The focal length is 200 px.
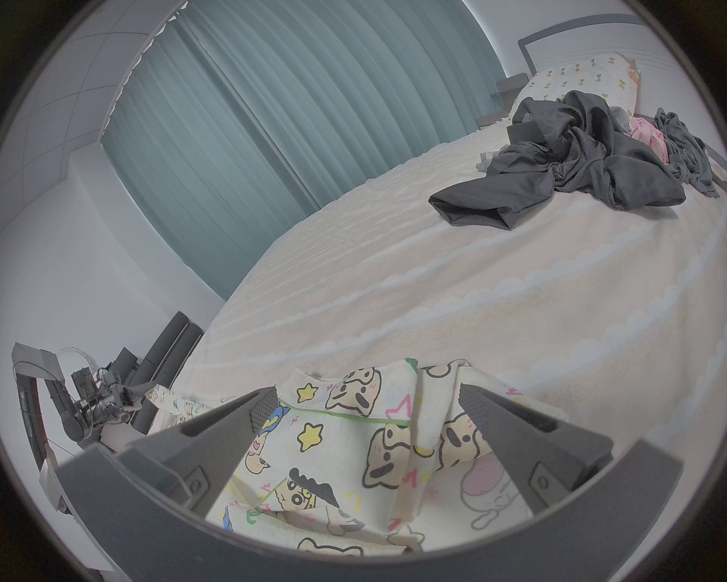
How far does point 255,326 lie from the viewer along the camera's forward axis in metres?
0.392

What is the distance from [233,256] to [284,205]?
2.691 ft

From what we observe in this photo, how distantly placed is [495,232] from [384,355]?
188mm

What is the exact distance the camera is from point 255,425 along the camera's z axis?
7.0cm

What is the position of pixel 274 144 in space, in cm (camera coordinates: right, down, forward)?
(-61.5, -102.6, 109.0)

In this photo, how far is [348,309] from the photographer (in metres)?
0.254

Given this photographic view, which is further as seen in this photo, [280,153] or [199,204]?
[199,204]

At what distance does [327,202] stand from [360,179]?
0.299m

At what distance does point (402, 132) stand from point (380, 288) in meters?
1.318

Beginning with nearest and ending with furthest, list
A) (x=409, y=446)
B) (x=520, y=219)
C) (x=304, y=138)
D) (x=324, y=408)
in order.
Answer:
(x=409, y=446), (x=324, y=408), (x=520, y=219), (x=304, y=138)

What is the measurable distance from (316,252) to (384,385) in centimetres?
44.5

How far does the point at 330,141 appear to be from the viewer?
3.586ft

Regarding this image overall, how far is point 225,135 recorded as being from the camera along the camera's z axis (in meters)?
0.999

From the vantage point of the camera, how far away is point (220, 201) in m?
1.350

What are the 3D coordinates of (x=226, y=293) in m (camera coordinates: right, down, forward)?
(-1.602, 0.015, 2.015)

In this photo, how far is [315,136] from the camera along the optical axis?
3.505 feet

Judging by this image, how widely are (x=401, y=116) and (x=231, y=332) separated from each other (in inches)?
57.31

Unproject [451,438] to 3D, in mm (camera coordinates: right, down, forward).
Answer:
(52, 86, 93)

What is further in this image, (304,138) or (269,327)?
(304,138)

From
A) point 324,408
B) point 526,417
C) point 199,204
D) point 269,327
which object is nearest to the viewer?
point 526,417

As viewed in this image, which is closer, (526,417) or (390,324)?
(526,417)

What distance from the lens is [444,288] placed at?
18.7 cm

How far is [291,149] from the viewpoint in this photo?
3.676 ft
